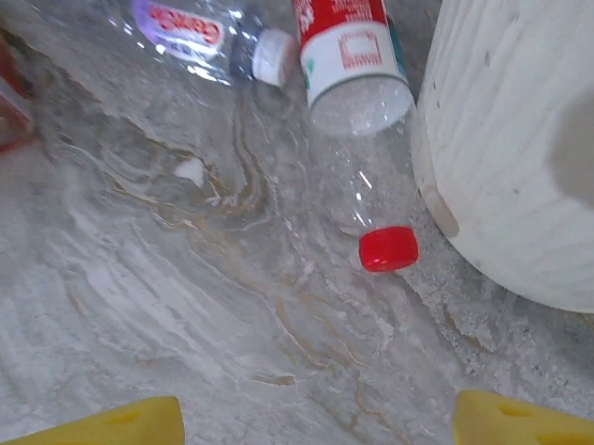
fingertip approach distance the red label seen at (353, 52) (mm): 188
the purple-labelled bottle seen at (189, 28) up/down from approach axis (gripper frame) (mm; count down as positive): -90
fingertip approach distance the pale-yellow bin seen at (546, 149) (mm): 77
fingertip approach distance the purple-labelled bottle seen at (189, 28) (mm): 216
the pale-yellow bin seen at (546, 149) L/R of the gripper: right
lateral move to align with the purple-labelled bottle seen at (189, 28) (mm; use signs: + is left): 75
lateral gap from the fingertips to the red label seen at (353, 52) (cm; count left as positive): -2.2
